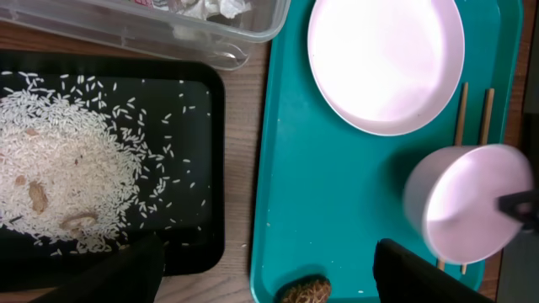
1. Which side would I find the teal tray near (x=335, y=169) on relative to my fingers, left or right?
Right
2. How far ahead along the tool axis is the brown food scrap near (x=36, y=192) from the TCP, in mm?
127 mm
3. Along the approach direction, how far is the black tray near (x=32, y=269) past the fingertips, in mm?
100 mm
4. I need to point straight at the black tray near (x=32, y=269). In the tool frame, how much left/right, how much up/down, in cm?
Left 21.2 cm, then down 12.8 cm
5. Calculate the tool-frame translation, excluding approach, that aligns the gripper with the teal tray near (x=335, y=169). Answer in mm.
Right 73 mm, then down 80 mm
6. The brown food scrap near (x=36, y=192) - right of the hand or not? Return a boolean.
False
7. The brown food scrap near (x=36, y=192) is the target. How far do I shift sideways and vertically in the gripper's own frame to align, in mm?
Left 205 mm, then down 64 mm
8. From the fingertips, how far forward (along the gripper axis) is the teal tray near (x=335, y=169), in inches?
7.7 in
